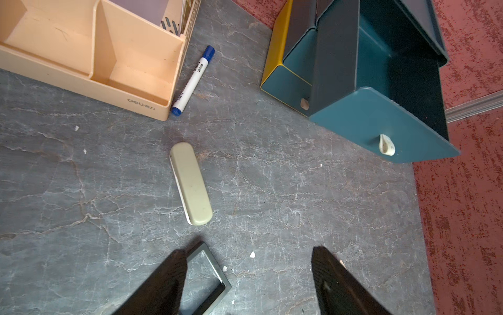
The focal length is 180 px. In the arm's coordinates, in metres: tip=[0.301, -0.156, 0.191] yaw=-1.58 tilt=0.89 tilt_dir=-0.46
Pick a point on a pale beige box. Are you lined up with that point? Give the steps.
Pale beige box: at (74, 57)
Spot straight below the gripper: (187, 231)
Gap right in the image ~ -0.154 m
Gap up in the image ~ 0.186 m
Image right, in the arm's axes = (cos(yaw), sin(yaw)) = (cos(-1.58), sin(-1.58)) = (-0.009, -1.000)
Image up, in the arm's axes = (-sin(yaw), cos(yaw)) = (1.000, -0.009)
Move = gap right * image right + gap up * image up = -0.154 * (-0.009, -1.000) + 0.186 * (1.000, -0.009) = (0.187, 0.152) m
New position = tip + move = (0.301, -0.156) + (0.187, 0.152) = (0.488, -0.004) m
Distance to move = sqrt(0.187**2 + 0.152**2) = 0.241 m
Lined up (within 0.02 m)? 0.241 >= 0.02, so no
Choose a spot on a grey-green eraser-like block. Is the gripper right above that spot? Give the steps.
Grey-green eraser-like block: at (192, 192)
Spot straight below the gripper: (187, 231)
Gap right in the image ~ -0.005 m, ignoring height (the point only appears right of the landing spot because of the viewpoint)
Gap up in the image ~ 0.047 m
Image right, in the arm's axes = (cos(yaw), sin(yaw)) = (cos(-1.58), sin(-1.58)) = (-0.009, -1.000)
Image up, in the arm's axes = (-sin(yaw), cos(yaw)) = (1.000, -0.009)
Move = gap right * image right + gap up * image up = -0.005 * (-0.009, -1.000) + 0.047 * (1.000, -0.009) = (0.047, 0.005) m
New position = tip + move = (0.301, -0.156) + (0.047, 0.005) = (0.348, -0.151) m
Distance to move = sqrt(0.047**2 + 0.005**2) = 0.047 m
Lined up (within 0.02 m)? 0.047 >= 0.02, so no
